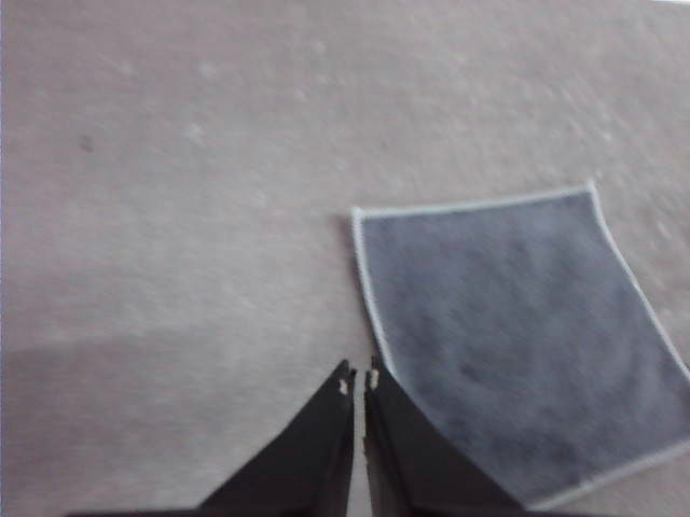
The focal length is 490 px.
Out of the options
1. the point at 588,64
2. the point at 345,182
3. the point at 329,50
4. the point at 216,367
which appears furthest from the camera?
the point at 588,64

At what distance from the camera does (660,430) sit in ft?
1.191

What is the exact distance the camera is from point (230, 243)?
348mm

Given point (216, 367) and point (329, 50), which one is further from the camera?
point (329, 50)

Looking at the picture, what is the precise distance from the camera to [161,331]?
0.304 metres

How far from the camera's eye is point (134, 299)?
30.9 centimetres

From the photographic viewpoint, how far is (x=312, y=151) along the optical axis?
0.414 meters

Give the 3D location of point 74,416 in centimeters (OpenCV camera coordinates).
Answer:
(-15.5, 8.7, 26.8)

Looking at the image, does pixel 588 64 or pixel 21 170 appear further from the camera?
pixel 588 64

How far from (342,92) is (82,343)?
0.307m

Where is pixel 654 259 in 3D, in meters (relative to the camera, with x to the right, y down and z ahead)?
(0.275, 0.001, 0.458)

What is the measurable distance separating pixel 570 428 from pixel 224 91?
0.379 metres

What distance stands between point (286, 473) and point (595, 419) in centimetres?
33.8

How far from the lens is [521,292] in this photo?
39.4 centimetres

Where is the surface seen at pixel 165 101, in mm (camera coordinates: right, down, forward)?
(-157, -127, 399)

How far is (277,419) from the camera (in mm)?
295

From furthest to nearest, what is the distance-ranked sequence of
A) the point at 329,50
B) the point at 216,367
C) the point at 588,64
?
the point at 588,64
the point at 329,50
the point at 216,367

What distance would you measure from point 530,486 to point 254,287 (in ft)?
0.719

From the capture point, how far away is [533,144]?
498mm

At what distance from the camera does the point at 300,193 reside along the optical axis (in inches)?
15.26

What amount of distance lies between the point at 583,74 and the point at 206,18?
43.4 cm

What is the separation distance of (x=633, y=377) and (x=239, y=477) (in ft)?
1.270

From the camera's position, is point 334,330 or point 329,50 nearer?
point 334,330
